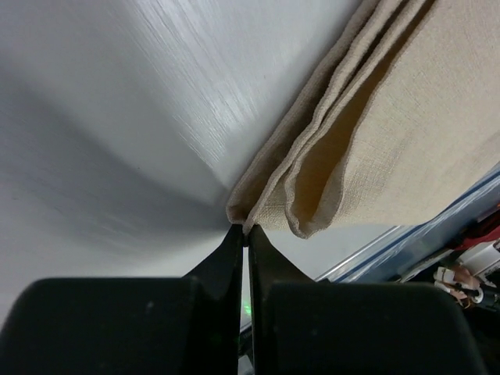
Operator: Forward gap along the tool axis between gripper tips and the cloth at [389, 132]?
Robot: 3.0 cm
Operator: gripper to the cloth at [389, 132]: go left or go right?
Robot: right
